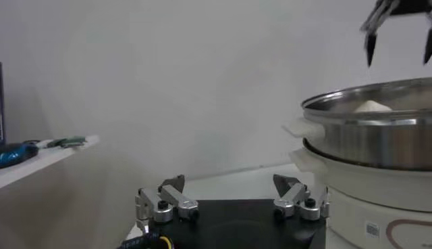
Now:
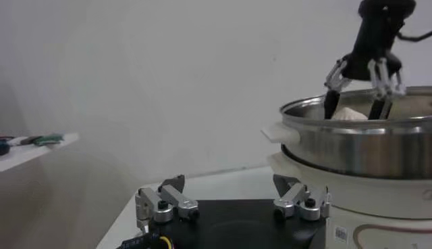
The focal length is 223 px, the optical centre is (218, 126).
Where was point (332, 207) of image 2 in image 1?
[363, 202]
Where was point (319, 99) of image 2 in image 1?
[342, 93]
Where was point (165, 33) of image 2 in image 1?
[180, 33]
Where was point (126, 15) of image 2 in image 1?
[142, 18]
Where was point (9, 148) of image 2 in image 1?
[38, 150]
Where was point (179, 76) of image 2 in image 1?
[195, 76]
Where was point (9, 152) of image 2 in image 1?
[38, 154]
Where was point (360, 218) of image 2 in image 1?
[394, 213]
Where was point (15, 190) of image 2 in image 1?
[43, 191]
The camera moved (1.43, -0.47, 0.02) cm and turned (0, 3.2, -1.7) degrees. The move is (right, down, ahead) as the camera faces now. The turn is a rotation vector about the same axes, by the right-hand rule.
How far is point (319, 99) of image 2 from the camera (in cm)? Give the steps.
Same point in image 1: (342, 93)
Lens distortion: small
Without the rotation = (342, 93) rotated by (0, -3.2, 1.7) degrees = (327, 97)
Parallax in x = 327 - 319 = 8 px, too small to triangulate
Depth: about 50.0 cm
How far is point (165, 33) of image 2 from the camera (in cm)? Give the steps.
Same point in image 1: (180, 33)
Lens distortion: small
Without the rotation = (180, 33) rotated by (0, -3.2, 1.7) degrees = (170, 31)
Parallax in x = 170 - 165 = 5 px, too small to triangulate
Depth: about 63.8 cm
